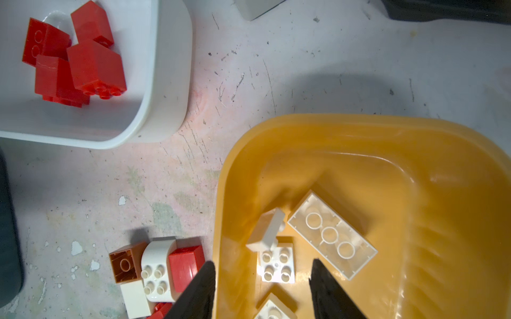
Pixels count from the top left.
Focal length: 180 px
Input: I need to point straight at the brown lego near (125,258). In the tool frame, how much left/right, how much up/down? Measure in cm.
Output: 14.5 centimetres left / 8.4 centimetres down
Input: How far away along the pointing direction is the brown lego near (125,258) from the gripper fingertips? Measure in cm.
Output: roughly 7.2 centimetres
